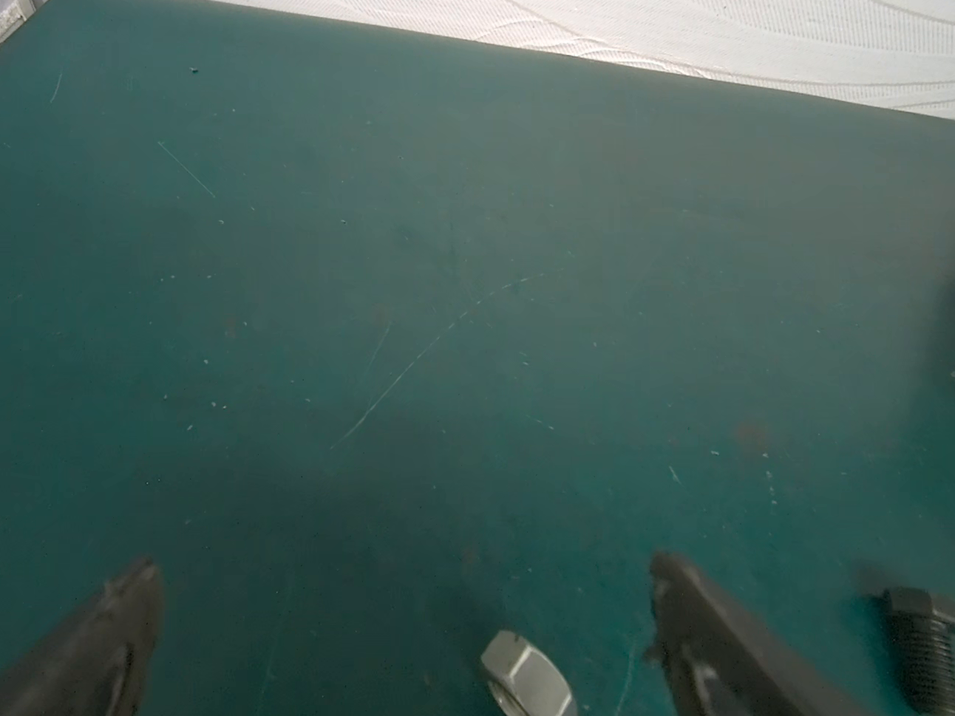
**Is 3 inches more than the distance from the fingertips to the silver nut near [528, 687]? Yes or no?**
yes

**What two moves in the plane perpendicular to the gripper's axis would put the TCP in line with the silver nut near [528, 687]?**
right: 1.3 inches, down: 1.9 inches

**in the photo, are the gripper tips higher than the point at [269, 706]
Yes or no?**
yes

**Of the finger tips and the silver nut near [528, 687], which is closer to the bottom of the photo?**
the silver nut near [528, 687]

